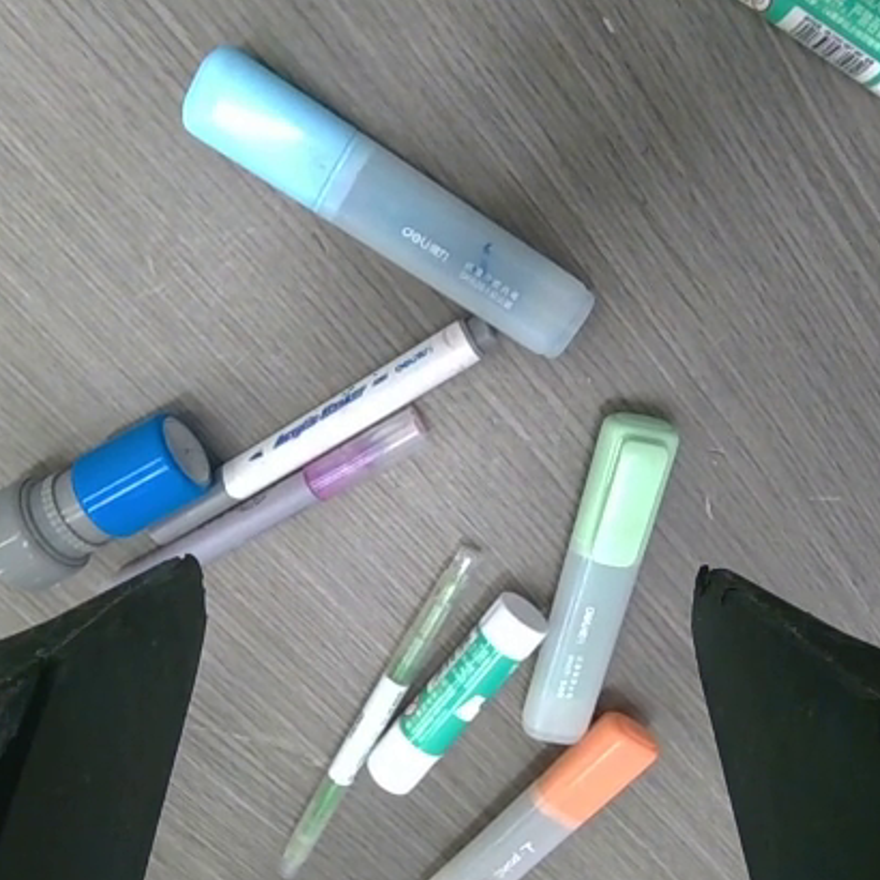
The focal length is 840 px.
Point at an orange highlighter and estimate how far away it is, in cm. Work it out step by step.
Position in the image: (617, 750)
Opposite edges: (514, 802), (557, 847)
Size in pixels = sqrt((557 - 514)^2 + (847 - 802)^2) = 62 px
Real size: about 2.3 cm
Depth = focal length * real size / size in pixels = 840 * 2.3 / 62 = 31.2 cm
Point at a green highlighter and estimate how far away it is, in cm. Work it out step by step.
Position in the image: (636, 449)
Opposite edges: (564, 569), (632, 588)
Size in pixels = sqrt((632 - 564)^2 + (588 - 569)^2) = 71 px
Real size: about 2.2 cm
Depth = focal length * real size / size in pixels = 840 * 2.2 / 71 = 26.0 cm
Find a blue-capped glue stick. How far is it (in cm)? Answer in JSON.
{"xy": [39, 529], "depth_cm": 23.8}
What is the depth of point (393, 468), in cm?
26.4
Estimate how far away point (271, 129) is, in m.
0.209
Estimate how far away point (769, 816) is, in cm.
11.2
